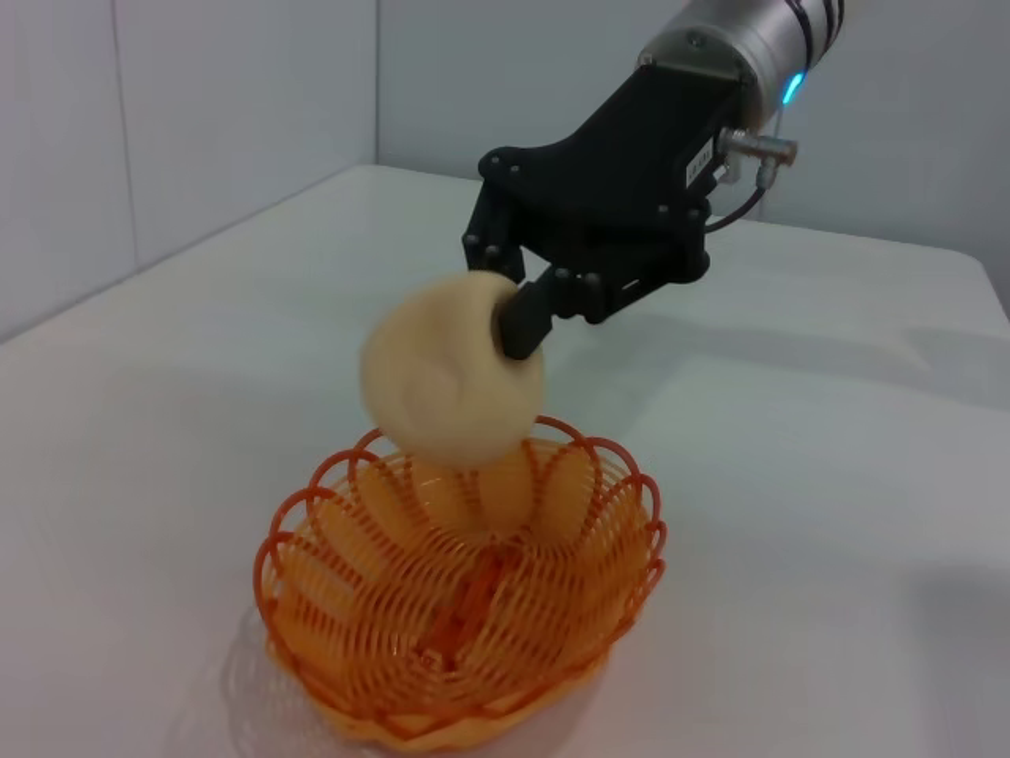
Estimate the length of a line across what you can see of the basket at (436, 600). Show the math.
Real size ≈ 13.5 cm
Edges: (257, 603), (663, 569)
Apparent size = √((663 − 257)² + (603 − 569)²) = 407 px
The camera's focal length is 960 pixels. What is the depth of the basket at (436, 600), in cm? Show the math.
Depth = focal length × real size ÷ apparent size = 960 × 13.5 ÷ 407 = 31.8 cm
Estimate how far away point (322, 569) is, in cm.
32.6
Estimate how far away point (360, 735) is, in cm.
29.7
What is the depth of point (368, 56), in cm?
89.0
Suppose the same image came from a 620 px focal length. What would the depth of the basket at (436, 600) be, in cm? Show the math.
Depth = focal length × real size ÷ apparent size = 620 × 13.5 ÷ 407 = 20.6 cm
